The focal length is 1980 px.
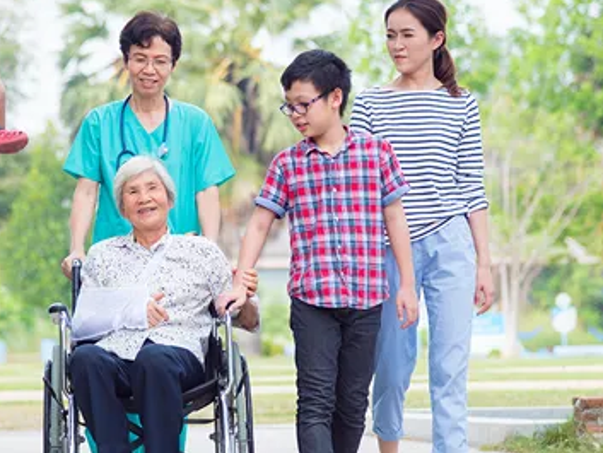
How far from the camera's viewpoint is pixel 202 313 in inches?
236

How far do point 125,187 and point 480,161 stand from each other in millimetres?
1399

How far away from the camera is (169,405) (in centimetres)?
574

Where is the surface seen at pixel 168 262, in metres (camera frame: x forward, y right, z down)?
(5.98, -0.40, 0.11)

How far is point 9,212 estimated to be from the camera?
56.2m

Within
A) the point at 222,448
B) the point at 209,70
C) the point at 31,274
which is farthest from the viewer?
the point at 31,274

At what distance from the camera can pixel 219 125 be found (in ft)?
132

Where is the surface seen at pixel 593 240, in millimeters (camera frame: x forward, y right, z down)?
(48197, 7028, 325)

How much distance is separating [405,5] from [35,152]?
4691 cm

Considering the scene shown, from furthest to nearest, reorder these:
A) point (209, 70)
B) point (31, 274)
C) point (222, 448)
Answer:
1. point (31, 274)
2. point (209, 70)
3. point (222, 448)

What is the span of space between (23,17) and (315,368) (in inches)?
1709

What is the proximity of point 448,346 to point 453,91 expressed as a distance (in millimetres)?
850

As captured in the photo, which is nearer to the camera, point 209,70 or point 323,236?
point 323,236

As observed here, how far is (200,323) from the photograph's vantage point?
598 cm

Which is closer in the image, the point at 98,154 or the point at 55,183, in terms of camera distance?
the point at 98,154

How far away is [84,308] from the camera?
19.5 feet

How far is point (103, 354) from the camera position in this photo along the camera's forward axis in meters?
5.76

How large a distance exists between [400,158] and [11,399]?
13.8m

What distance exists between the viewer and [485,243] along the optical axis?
6406 millimetres

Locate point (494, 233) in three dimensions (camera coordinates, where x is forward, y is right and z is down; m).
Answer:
(44.84, 4.33, 0.15)

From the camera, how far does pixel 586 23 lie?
44.8m

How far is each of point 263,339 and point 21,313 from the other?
34.9 feet

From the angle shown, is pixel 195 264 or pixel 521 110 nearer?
pixel 195 264
